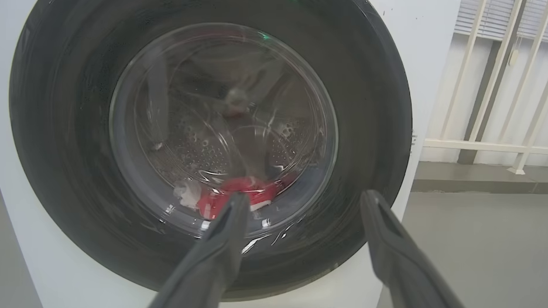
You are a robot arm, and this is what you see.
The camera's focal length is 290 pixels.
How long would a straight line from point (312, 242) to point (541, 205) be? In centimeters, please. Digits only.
158.2
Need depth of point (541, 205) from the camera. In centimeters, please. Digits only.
128.6
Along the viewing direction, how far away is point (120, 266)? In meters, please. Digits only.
0.411
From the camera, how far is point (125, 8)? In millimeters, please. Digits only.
316
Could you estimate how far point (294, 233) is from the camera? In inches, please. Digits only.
17.1
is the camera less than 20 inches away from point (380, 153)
Yes
